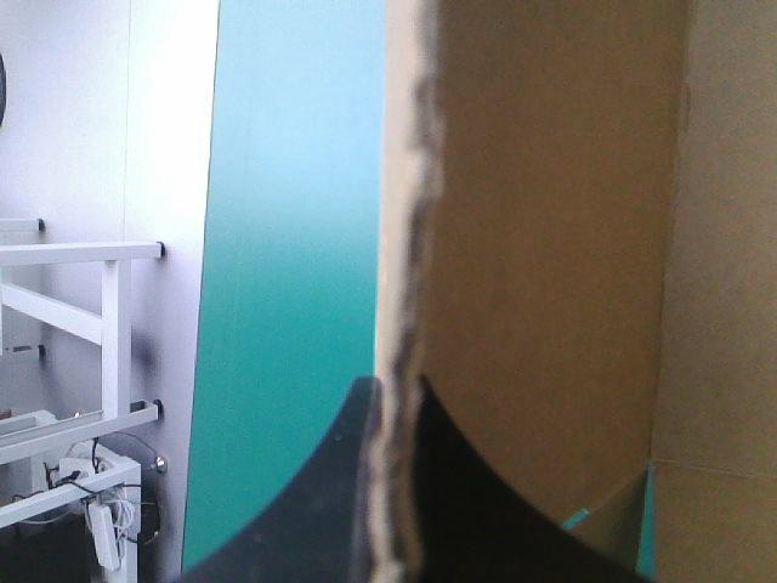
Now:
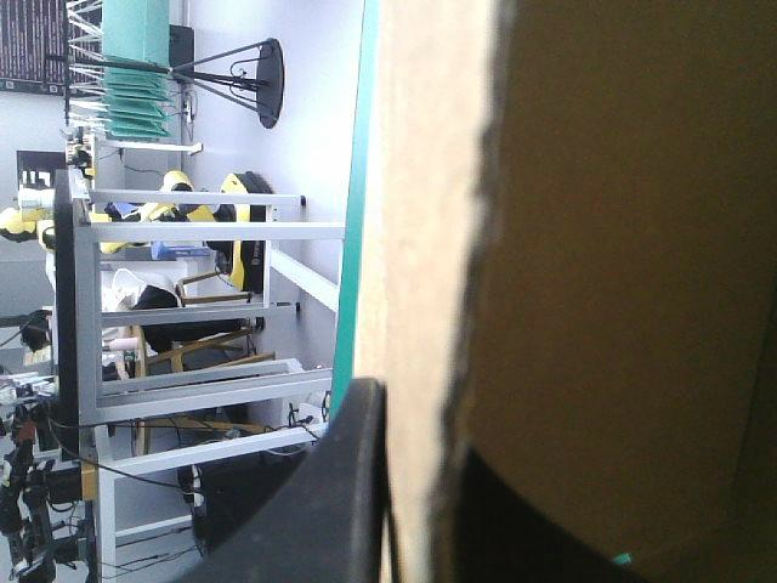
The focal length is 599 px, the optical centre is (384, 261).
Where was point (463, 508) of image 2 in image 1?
on the gripper
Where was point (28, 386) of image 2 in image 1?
out of view
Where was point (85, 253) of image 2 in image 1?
out of view
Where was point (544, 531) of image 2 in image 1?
on the gripper
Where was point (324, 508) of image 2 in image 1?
on the gripper
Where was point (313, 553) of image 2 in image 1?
on the gripper
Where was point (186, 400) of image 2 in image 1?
out of view
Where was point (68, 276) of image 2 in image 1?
out of view
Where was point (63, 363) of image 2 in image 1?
out of view
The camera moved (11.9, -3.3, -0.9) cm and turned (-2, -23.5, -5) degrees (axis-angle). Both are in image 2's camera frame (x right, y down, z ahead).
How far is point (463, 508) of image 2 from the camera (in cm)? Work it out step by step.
Match in image 1: it moves with the camera, so can't triangulate
Depth by eye ≈ 7.3 cm
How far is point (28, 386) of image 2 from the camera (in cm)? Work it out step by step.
Match in image 1: out of view, so can't triangulate
Depth by eye ≈ 209.0 cm
